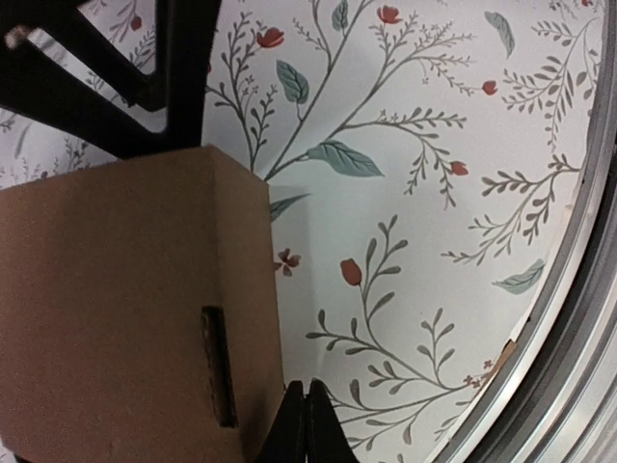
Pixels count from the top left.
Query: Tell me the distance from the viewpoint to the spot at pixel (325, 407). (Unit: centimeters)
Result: Approx. 7.6 cm
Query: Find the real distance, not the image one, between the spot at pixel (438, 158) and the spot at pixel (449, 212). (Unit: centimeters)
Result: Approx. 2.2 cm
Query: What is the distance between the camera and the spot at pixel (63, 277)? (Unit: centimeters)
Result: Approx. 7.0 cm
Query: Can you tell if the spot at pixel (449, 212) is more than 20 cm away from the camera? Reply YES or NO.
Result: NO
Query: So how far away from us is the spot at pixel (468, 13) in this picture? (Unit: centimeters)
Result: Approx. 12.5 cm
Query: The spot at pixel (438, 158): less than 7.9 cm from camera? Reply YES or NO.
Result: NO
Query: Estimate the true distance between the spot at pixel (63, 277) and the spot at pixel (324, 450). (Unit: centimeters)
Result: Approx. 7.7 cm
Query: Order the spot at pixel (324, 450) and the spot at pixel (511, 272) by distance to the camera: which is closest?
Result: The spot at pixel (324, 450)
